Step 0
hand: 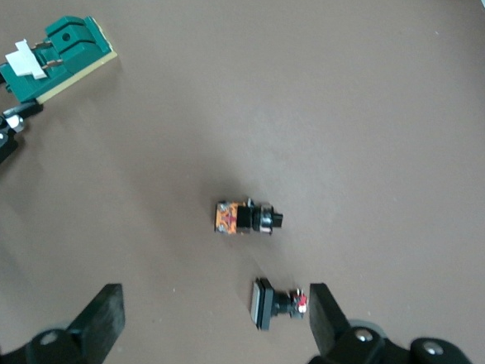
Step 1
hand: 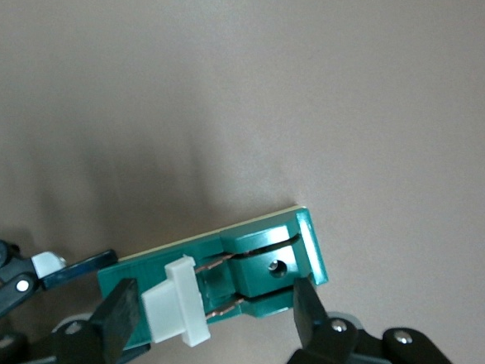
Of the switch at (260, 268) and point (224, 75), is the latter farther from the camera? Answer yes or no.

Yes

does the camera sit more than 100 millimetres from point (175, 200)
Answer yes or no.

Yes

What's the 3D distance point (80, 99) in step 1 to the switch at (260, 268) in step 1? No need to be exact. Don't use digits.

One hundred forty-seven millimetres

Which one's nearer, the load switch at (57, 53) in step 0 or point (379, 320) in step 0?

The load switch at (57, 53) in step 0

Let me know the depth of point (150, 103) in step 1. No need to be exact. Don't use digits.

One hundred ninety-seven millimetres

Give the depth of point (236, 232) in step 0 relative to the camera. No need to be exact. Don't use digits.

Three hundred sixty-eight millimetres

